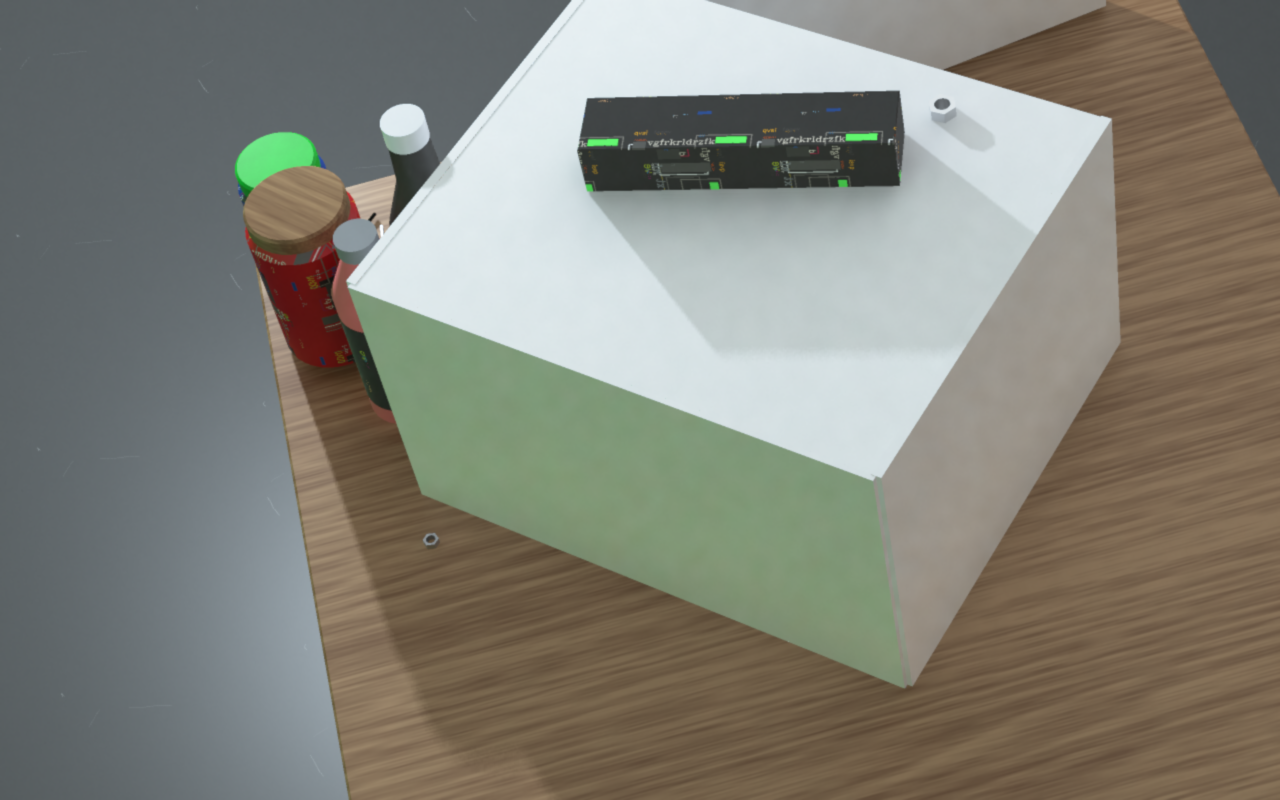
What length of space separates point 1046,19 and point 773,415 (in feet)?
1.964

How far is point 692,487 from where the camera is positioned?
1.739 metres

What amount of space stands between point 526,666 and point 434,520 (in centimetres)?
14.4

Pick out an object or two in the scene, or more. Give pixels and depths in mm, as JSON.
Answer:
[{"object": "box", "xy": [742, 141], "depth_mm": 1754}, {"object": "jar", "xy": [301, 257], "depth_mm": 1943}]

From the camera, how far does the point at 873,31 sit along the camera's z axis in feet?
6.796

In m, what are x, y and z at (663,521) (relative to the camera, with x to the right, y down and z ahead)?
(0.015, 0.077, 1.792)

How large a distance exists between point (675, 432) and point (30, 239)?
5.295 feet

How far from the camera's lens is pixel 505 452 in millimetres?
1837

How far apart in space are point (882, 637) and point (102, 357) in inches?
57.59

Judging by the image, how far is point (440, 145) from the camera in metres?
3.131

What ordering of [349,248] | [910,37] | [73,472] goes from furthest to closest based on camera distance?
1. [73,472]
2. [910,37]
3. [349,248]

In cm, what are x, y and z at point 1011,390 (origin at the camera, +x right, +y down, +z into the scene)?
(23.4, -0.6, 177.1)

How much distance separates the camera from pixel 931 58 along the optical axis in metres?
2.114

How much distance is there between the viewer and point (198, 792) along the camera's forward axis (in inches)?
103.80

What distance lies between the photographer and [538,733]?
5.939ft

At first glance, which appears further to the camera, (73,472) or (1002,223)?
(73,472)

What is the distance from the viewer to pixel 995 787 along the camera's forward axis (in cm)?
173.2

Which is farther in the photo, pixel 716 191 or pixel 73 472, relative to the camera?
pixel 73 472
